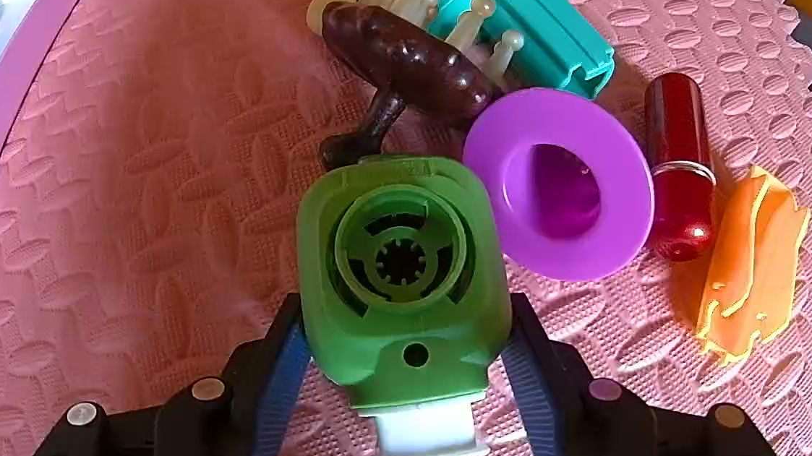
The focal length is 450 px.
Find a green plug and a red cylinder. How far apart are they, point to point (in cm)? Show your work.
Green plug: pixel (400, 256), depth ≈ 10.2 cm
Red cylinder: pixel (677, 152), depth ≈ 12.8 cm
Difference in the image plane ≈ 9.6 cm
Depth difference = 12.8 - 10.2 = 2.6 cm
Distance = sqrt(difference in the image plane^2 + depth difference^2) = sqrt(9.6^2 + 2.6^2) = 9.9 cm
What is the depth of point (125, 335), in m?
0.122
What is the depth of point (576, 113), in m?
0.101
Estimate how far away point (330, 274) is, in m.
0.097
